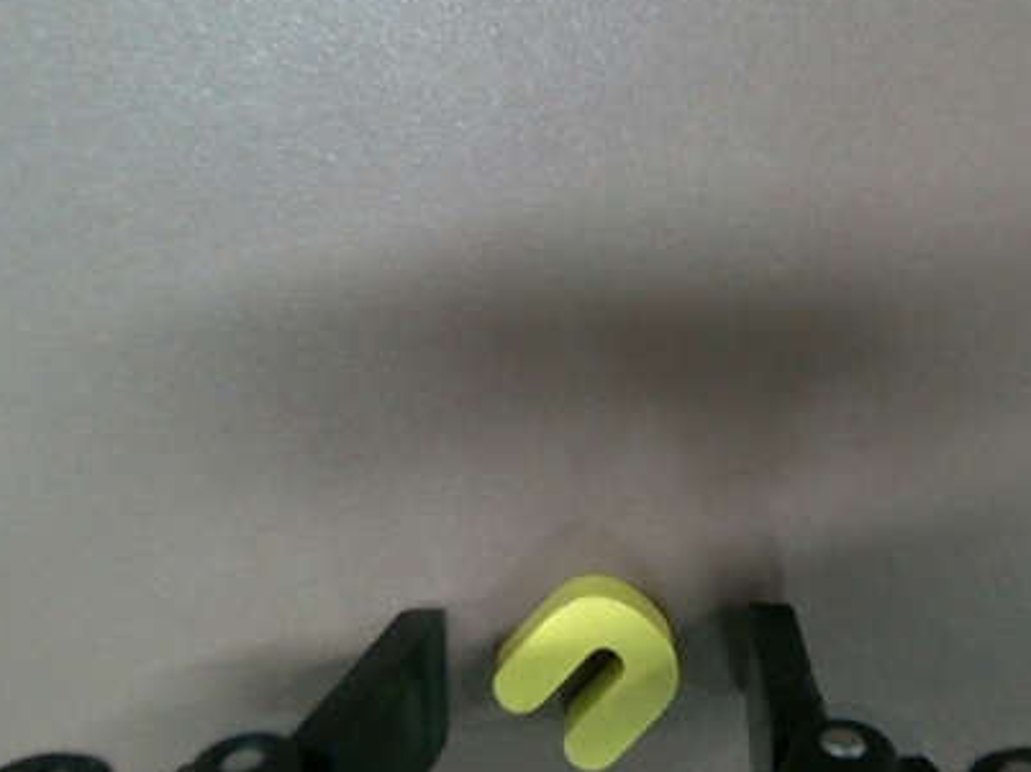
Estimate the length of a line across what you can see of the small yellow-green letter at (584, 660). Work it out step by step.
Real span: about 2.5 cm
Edges: (533, 613), (652, 723)
Span in pixels = sqrt((652 - 533)^2 + (723 - 613)^2) = 162 px
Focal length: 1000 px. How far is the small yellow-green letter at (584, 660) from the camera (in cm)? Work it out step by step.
Depth = focal length * real span / span in pixels = 1000 * 2.5 / 162 = 15.4 cm
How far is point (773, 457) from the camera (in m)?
0.15
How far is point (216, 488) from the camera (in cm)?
14.5
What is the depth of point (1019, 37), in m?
0.15
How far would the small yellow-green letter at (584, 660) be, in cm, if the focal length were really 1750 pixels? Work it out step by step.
Depth = focal length * real span / span in pixels = 1750 * 2.5 / 162 = 27.0 cm
